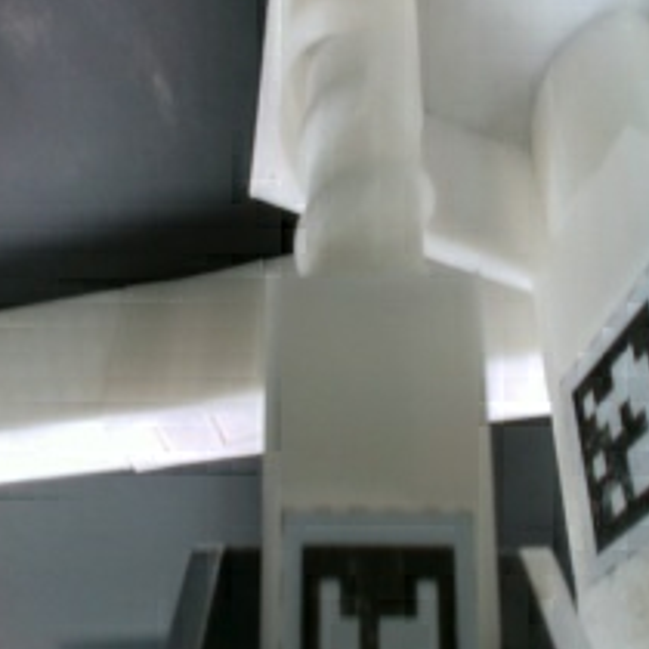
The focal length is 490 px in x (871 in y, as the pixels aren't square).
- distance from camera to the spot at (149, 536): 0.281 m
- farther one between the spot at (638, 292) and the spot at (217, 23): the spot at (217, 23)
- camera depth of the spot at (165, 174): 0.151 m
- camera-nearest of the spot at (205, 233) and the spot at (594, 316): the spot at (594, 316)
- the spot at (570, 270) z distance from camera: 0.106 m
